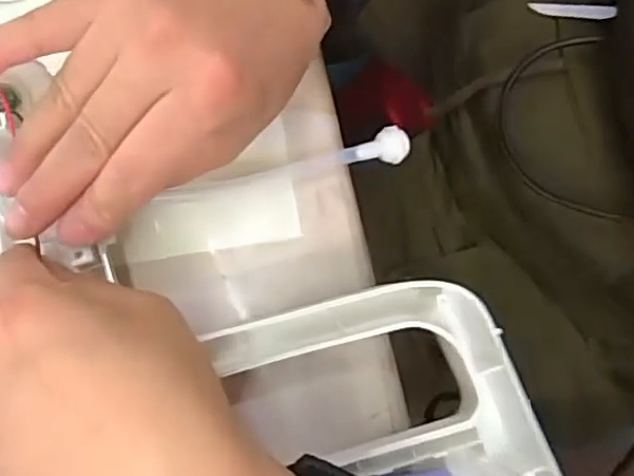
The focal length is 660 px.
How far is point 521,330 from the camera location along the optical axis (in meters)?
0.409

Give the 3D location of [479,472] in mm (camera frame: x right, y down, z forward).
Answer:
(56, 82, 258)

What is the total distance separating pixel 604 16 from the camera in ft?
1.020

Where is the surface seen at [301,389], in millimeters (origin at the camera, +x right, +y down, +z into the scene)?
(-7, 55, 254)

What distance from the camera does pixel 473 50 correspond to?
35.9cm

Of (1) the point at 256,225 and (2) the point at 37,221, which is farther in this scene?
(1) the point at 256,225

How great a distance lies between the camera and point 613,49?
0.312 metres

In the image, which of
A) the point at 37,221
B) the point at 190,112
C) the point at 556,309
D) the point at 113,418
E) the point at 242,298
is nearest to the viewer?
the point at 113,418

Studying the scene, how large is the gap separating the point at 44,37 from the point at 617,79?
0.254 m

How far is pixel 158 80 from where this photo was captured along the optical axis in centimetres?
18.5

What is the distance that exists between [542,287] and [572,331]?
0.030 meters

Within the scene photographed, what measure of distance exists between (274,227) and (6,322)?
0.118m

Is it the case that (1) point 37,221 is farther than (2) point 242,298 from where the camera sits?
No

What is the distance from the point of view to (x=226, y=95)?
0.185 m

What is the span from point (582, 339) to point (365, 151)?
0.215 m

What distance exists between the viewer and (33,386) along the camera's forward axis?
0.529ft

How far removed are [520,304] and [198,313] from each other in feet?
0.736

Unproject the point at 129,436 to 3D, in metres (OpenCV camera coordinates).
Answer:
(-0.046, 0.048, 0.162)

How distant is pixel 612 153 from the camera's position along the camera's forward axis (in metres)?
0.325

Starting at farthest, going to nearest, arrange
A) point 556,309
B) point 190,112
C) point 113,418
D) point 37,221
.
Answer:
point 556,309 → point 37,221 → point 190,112 → point 113,418

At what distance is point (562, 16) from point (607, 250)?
4.49 inches

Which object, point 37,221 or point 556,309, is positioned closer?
point 37,221

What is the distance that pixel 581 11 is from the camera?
316 mm
